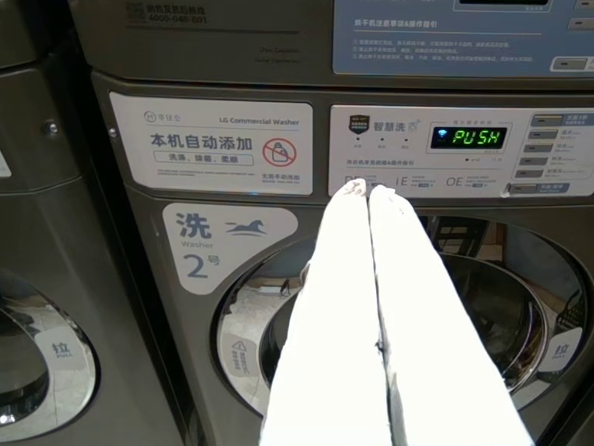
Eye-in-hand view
Which would the camera see as farther away: pixel [574, 442] or pixel [417, 151]? Reply in plain English. -> Ranking pixel [574, 442] and pixel [417, 151] by depth, the farther comes out as pixel [574, 442].
How far does pixel [272, 210] sit from pixel [142, 182]? Roughly is fine. Reply in plain English. -> The vector from pixel [142, 182] to pixel [272, 210] has a length of 5 inches.
Quick one: depth of pixel [339, 77]? Roughly is fine. Reply in plain English. -> From where the picture was taken, pixel [339, 77] is about 17 inches away.
Pixel [34, 105]: more than 30 inches from the lens or not? -> No.
